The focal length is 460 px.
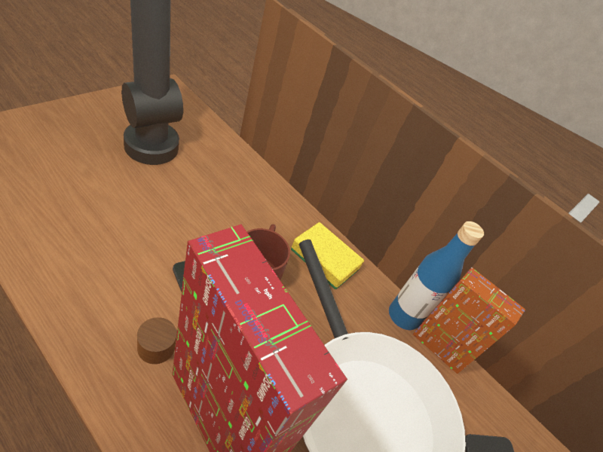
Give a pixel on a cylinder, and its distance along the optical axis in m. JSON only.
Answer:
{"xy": [156, 340], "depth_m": 0.616}

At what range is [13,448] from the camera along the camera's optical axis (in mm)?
1085

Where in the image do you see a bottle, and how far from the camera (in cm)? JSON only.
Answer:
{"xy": [433, 279], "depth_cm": 68.2}

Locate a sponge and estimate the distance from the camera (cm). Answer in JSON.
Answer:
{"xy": [330, 255], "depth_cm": 80.6}

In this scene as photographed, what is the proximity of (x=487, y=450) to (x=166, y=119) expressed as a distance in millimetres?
749

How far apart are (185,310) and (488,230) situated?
0.70m

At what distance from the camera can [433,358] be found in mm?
755

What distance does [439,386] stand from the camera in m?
0.68

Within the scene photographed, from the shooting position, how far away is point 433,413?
2.223ft

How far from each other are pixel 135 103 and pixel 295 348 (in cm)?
58.2

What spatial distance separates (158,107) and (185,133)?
0.16m

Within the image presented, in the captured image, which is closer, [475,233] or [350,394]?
[475,233]

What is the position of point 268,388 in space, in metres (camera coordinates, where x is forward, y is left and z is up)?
(0.359, 0.026, -0.127)

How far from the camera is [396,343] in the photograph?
0.71 meters

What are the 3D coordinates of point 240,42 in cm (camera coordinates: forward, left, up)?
(262.6, 34.7, 105.1)

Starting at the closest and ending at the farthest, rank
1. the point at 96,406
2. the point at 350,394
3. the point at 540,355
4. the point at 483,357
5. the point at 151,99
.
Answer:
the point at 96,406, the point at 350,394, the point at 151,99, the point at 540,355, the point at 483,357

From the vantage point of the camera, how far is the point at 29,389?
1.18 m

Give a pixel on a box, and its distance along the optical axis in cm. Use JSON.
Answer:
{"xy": [468, 321], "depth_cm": 68.2}

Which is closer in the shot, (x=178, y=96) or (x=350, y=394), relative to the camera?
(x=350, y=394)

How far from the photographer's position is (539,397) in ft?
3.39

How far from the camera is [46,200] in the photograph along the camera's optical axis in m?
0.77
